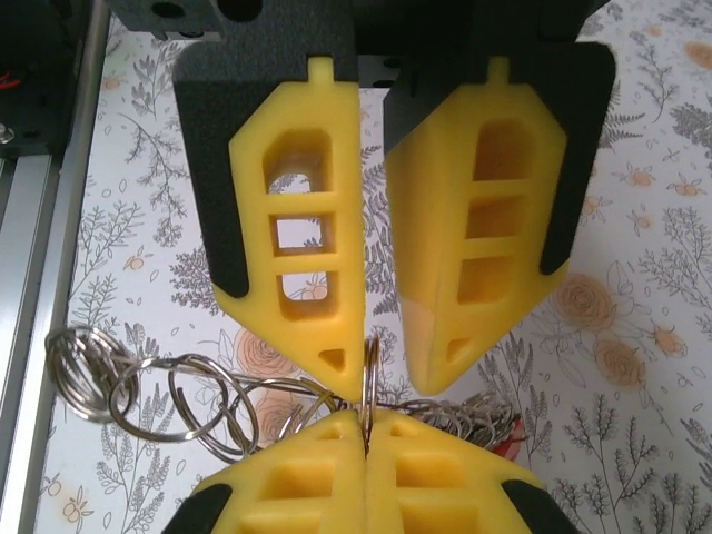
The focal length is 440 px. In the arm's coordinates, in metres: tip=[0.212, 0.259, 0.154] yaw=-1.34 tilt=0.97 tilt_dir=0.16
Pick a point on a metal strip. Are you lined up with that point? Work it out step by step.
Metal strip: pixel (26, 467)
Spot straight below the gripper: (335, 481)
Error right in the picture ≈ -0.150 m
Error up in the picture ≈ 0.008 m
Picture right, in the arm's axes = (cos(yaw), sin(yaw)) = (cos(-1.34), sin(-1.34)) = (0.229, -0.973)
Picture up, in the arm's axes = (-sin(yaw), cos(yaw)) = (0.973, 0.229)
Move = error right * picture right + error up * picture up = -0.150 * (0.229, -0.973) + 0.008 * (0.973, 0.229) = (-0.027, 0.148) m
Goal = tip + move = (0.212, 0.259) + (-0.027, 0.148) = (0.185, 0.407) m
Length of the move = sqrt((-0.027)^2 + 0.148^2) = 0.150 m
Lined up (within 0.02 m)? 0.150 >= 0.02, so no
